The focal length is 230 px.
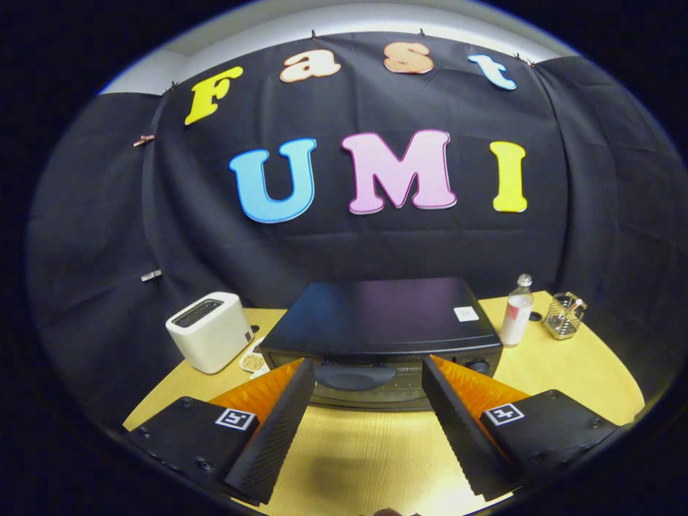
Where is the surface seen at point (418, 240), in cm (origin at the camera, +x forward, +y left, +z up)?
(79.7, -26.0, 7.3)

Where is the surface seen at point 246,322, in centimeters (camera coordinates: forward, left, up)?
(57.2, 26.4, -19.5)

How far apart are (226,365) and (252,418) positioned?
525 mm

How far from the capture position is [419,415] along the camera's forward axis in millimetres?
283

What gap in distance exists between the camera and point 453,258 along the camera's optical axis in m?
0.798

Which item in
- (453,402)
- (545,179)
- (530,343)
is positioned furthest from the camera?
(545,179)

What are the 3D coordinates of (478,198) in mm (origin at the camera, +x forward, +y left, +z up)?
(732, -483, 258)

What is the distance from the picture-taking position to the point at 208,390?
0.371m

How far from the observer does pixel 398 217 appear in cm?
78.7

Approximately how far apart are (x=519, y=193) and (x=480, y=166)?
0.205 metres

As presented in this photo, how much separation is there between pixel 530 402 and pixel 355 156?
2.762 ft

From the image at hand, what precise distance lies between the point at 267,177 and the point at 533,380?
3.360ft

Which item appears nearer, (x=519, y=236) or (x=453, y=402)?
(x=453, y=402)

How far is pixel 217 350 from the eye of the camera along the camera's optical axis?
459mm

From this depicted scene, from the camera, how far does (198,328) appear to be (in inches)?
16.78

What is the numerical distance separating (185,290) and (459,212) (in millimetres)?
1195

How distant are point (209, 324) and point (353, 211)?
0.600 m

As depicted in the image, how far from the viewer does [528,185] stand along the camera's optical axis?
0.683 m

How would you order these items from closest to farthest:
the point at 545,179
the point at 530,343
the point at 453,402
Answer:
the point at 453,402
the point at 530,343
the point at 545,179

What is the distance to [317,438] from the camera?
0.856ft

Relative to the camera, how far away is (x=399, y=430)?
0.851ft

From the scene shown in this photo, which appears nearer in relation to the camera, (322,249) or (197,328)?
(197,328)
